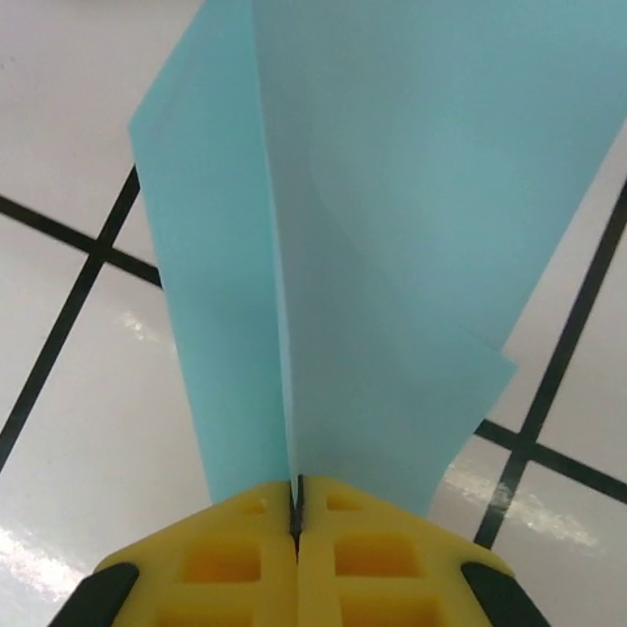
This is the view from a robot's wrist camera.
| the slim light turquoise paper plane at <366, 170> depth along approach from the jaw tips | 48mm |
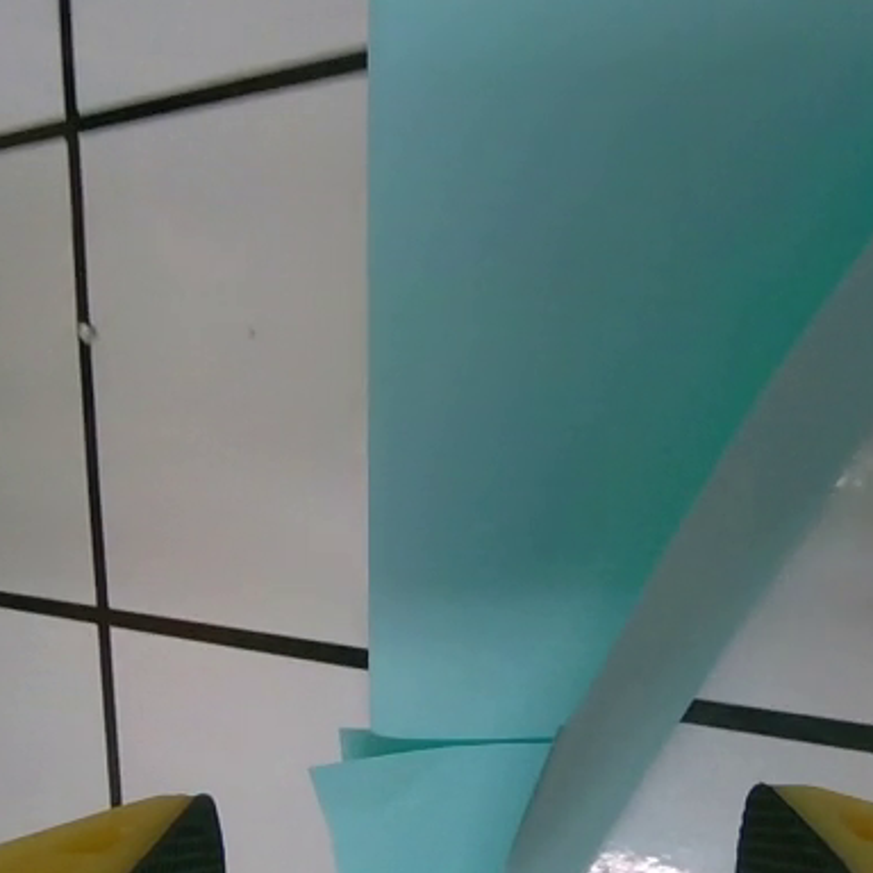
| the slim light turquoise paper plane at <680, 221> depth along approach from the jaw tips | 60mm |
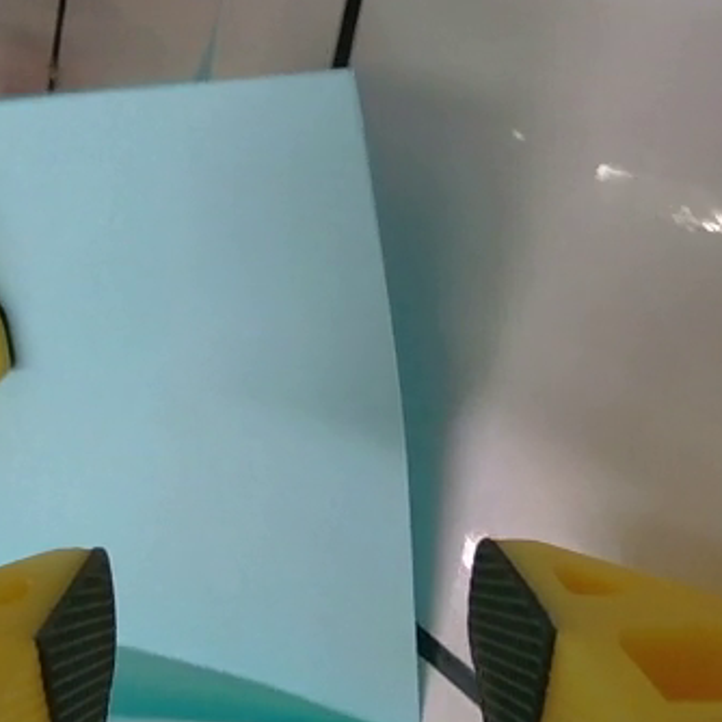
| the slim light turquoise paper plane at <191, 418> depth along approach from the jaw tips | 34mm |
